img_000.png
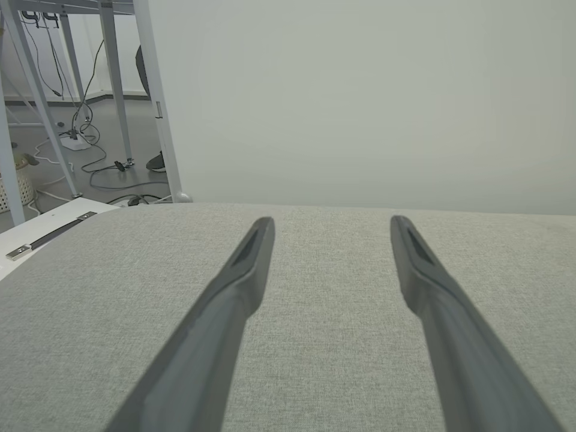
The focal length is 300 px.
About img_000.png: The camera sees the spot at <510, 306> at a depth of 250 millimetres.
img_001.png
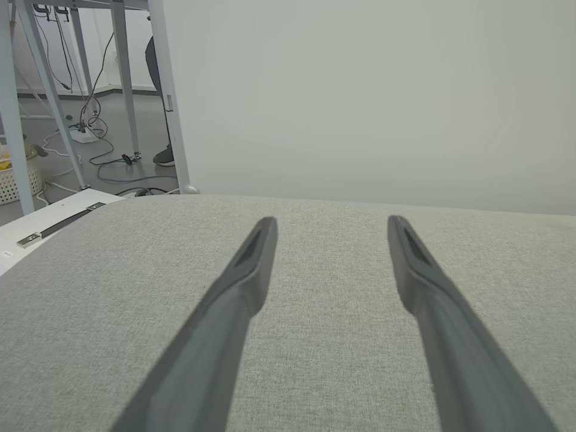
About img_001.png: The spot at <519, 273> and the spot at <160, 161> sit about 1528 millimetres from each other.
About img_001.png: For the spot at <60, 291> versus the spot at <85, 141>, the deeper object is the spot at <85, 141>.
